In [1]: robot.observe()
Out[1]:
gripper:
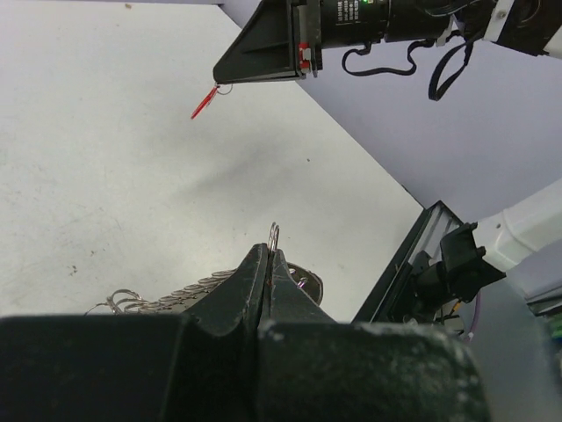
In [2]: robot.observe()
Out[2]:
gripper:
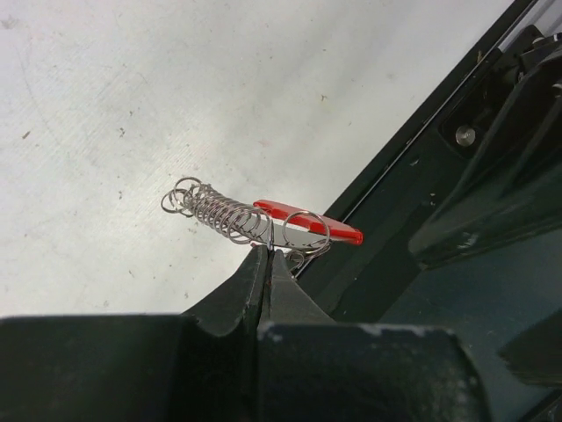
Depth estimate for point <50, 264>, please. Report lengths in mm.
436

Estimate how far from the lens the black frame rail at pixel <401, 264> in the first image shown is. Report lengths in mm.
621

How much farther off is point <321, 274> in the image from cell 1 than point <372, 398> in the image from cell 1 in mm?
480

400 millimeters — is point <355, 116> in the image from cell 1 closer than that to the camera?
No.

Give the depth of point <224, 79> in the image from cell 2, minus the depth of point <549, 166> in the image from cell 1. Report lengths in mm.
-220

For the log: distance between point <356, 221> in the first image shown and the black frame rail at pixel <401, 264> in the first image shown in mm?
112

